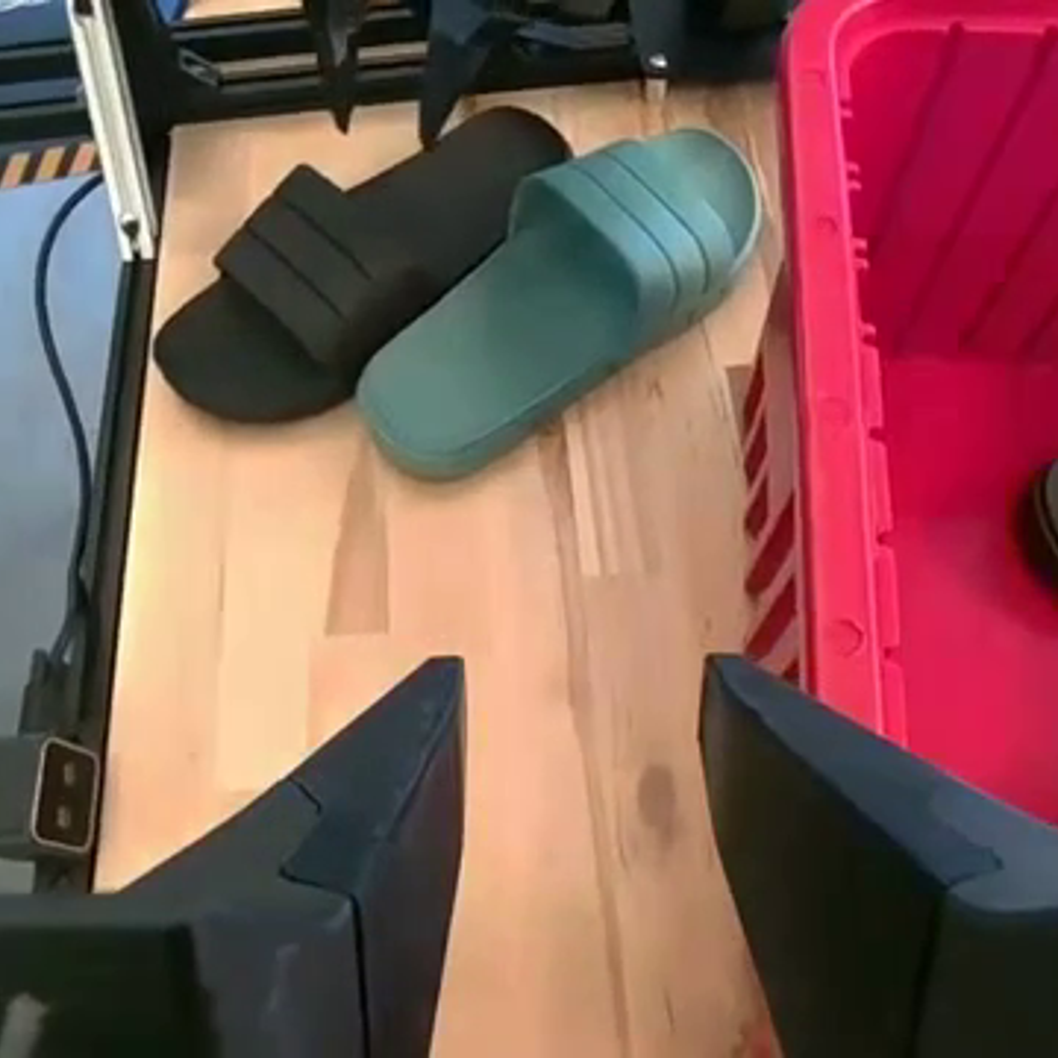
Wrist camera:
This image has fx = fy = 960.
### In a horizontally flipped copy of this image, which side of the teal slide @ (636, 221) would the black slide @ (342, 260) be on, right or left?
Right

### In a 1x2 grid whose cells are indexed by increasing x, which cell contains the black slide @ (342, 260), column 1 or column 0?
Column 0

